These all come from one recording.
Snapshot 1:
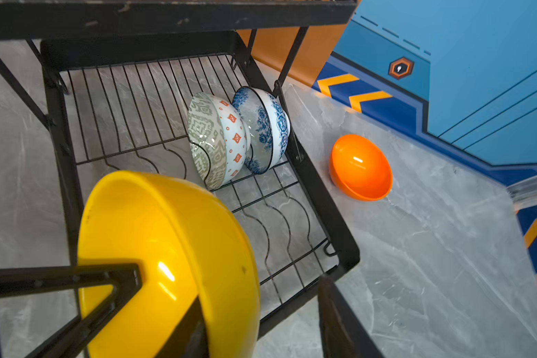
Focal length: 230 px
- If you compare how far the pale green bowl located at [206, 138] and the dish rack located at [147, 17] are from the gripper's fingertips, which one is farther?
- the pale green bowl
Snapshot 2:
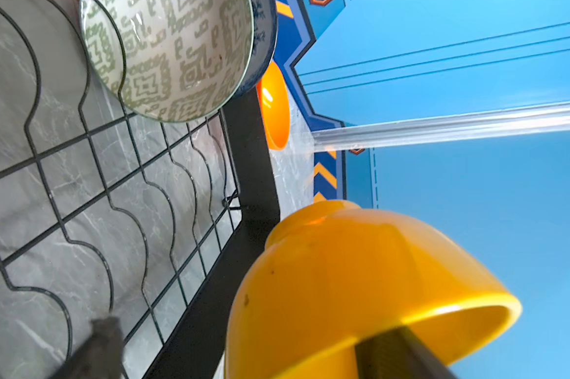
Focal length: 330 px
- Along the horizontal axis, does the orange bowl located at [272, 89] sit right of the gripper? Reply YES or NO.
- YES
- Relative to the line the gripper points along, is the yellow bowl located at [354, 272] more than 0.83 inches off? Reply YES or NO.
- YES
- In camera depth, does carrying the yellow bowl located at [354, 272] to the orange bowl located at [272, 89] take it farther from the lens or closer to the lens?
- farther
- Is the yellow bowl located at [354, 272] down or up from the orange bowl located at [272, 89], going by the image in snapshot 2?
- down
